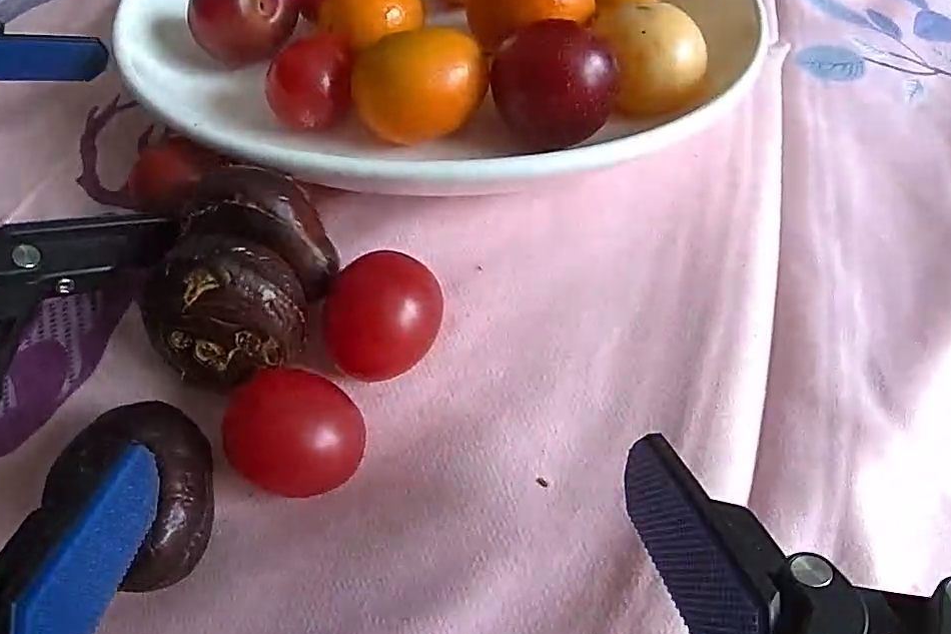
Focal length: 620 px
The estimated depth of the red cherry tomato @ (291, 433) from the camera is 5 inches.
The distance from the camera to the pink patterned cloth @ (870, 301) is 6 inches.
